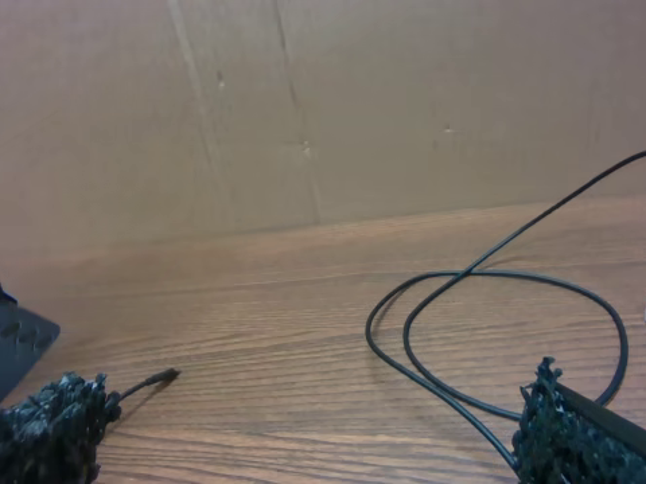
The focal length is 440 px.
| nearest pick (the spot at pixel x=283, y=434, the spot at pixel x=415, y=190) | spot at pixel x=283, y=434 |
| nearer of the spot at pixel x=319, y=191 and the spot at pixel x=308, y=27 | spot at pixel x=308, y=27 |
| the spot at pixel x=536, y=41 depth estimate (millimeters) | 503 |
